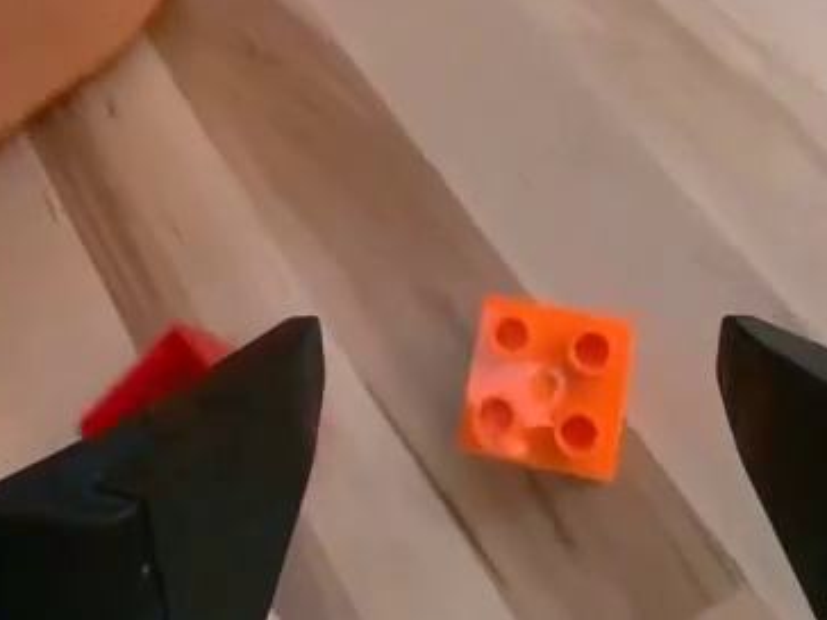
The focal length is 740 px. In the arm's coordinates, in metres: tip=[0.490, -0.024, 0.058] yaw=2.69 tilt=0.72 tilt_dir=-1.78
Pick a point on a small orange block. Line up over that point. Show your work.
Small orange block: pixel (544, 414)
Going straight down, the gripper lands at: (555, 378)
Gap right in the image ≈ -0.002 m
Gap up in the image ≈ -0.007 m
Image right, in the arm's axes = (cos(yaw), sin(yaw)) = (cos(2.69), sin(2.69)) = (-0.900, 0.436)
Image up, in the arm's axes = (-sin(yaw), cos(yaw)) = (-0.436, -0.900)
Move = gap right × image right + gap up × image up = -0.002 × (-0.900, 0.436) + (-0.007) × (-0.436, -0.900) = (0.005, 0.005) m
Target = tip + move = (0.490, -0.024) + (0.005, 0.005) = (0.495, -0.019) m
Distance to move = √(0.005² + 0.005²) = 0.007 m
Lined up before the move (within 0.02 m)? 0.007 < 0.02, so yes
